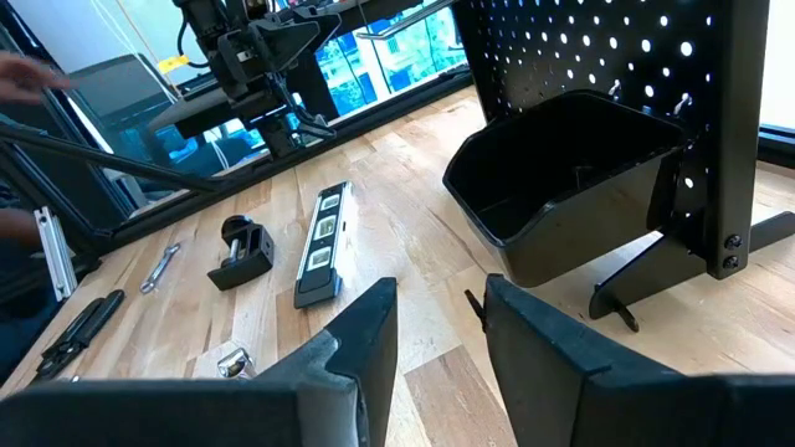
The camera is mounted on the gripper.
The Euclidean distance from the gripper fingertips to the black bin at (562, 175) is 208 mm.
